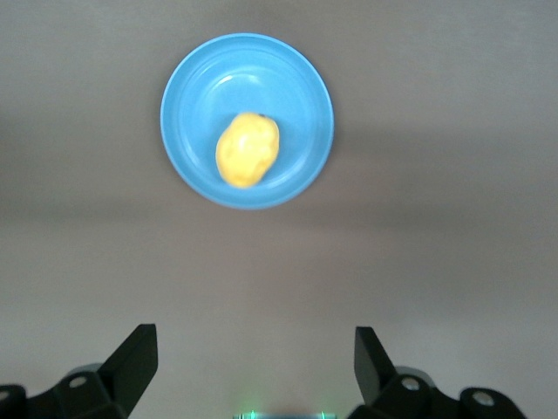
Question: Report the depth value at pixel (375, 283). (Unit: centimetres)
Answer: Pixel (375, 283) sits about 51.6cm away.

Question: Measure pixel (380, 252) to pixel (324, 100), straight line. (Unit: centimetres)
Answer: Best guess: 23.6cm.

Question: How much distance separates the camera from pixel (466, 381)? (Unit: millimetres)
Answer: That's 610mm.

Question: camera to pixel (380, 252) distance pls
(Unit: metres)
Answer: Maybe 0.495m.

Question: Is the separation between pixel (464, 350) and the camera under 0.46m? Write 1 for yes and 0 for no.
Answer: 0

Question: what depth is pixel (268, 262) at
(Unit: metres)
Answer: I'd estimate 0.493m.

